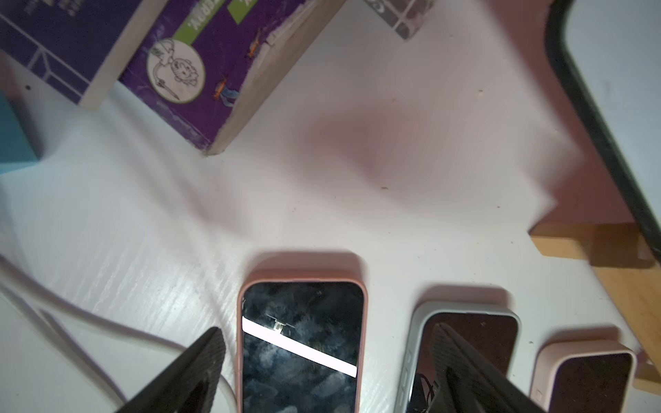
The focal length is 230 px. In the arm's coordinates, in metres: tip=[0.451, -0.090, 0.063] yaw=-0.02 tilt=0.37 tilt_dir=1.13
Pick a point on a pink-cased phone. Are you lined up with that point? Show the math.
Pink-cased phone: pixel (274, 276)
Spot straight below the gripper: (317, 288)
Offset right in the image ≈ -0.024 m
Offset up in the image ≈ 0.007 m
Image right, in the arm's axes = (cos(yaw), sin(yaw)) = (cos(-0.02), sin(-0.02)) = (1.000, -0.020)
Image up, in the arm's axes = (-sin(yaw), cos(yaw)) = (0.020, 1.000)
Move = offset right × image right + offset up × image up = -0.024 × (1.000, -0.020) + 0.007 × (0.020, 1.000) = (-0.024, 0.007) m
Goal = tip + move = (0.451, -0.090) + (-0.024, 0.007) = (0.427, -0.083) m
Length of the move = √((-0.024)² + 0.007²) = 0.025 m
Lined up (within 0.02 m)? 0.025 ≥ 0.02, so no
